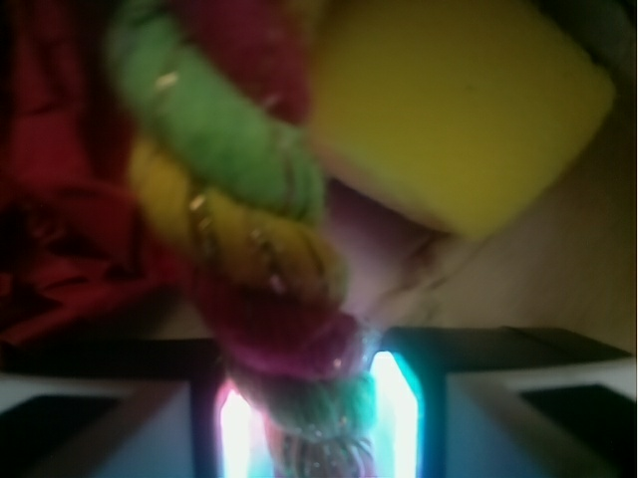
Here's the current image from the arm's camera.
estimated depth of point (569,257) (inches) = 3.0
point (521,294) to point (540,298) straight line (inches) = 0.2
point (521,294) distance to camera (inches) = 3.0
point (507,237) depth (from camera) (inches) = 3.0
camera range to point (591,280) (inches) = 3.0
estimated depth of point (590,197) (inches) = 2.9
point (540,298) depth (inches) = 3.0
